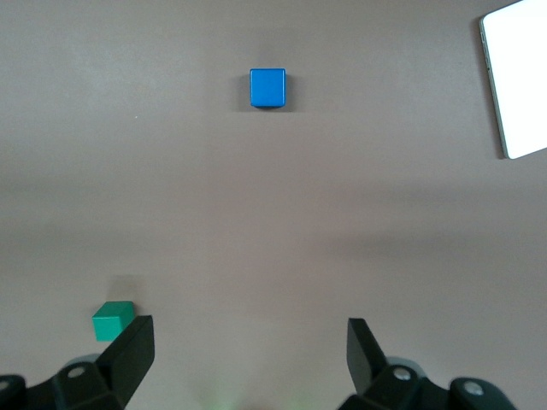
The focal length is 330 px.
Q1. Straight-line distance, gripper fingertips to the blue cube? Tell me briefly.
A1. roughly 0.370 m

